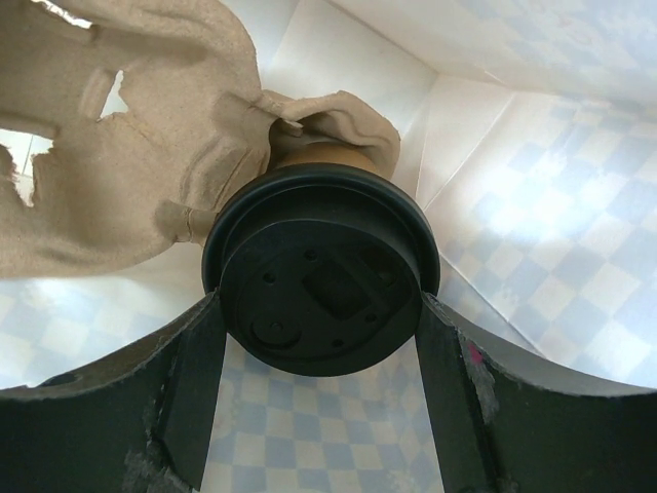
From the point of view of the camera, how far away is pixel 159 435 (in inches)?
3.40

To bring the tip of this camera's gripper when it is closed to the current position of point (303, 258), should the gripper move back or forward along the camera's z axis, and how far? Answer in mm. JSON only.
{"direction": "back", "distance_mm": 19}

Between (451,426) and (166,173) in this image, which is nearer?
(451,426)

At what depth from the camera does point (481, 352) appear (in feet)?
0.294

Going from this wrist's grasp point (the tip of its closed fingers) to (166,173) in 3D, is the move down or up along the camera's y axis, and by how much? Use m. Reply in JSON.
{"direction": "up", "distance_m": 0.049}

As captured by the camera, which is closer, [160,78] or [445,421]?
[445,421]

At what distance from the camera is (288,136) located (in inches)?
6.43

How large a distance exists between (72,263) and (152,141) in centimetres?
5.2

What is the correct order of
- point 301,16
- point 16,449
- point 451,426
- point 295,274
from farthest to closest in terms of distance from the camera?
point 301,16 → point 295,274 → point 451,426 → point 16,449

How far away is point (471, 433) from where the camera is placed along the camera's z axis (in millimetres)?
92

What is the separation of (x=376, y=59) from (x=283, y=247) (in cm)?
15.1

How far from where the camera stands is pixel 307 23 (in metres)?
0.210

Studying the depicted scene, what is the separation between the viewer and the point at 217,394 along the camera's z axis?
0.131 meters

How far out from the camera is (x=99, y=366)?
0.277ft

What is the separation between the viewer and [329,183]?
12.7 centimetres

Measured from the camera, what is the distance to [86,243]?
0.144 m

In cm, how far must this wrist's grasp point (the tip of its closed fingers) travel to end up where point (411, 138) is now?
14.7

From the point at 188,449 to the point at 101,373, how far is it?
0.038 meters

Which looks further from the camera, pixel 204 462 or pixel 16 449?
pixel 204 462

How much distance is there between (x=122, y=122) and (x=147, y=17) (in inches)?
1.65

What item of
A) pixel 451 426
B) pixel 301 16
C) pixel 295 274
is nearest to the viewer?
pixel 451 426

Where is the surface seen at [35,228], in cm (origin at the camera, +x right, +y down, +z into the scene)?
(-9.8, -0.6, 13.3)

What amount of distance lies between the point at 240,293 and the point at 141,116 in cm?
7.4

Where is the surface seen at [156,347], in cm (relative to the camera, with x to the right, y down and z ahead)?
(-4.0, 2.3, 9.4)

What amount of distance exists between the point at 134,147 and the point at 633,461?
16.0 cm

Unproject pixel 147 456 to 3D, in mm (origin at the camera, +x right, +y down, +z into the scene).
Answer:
(-36, 42, 80)

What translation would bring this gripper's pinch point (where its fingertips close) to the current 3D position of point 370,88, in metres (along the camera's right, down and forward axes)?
(0.027, -0.113, 0.084)
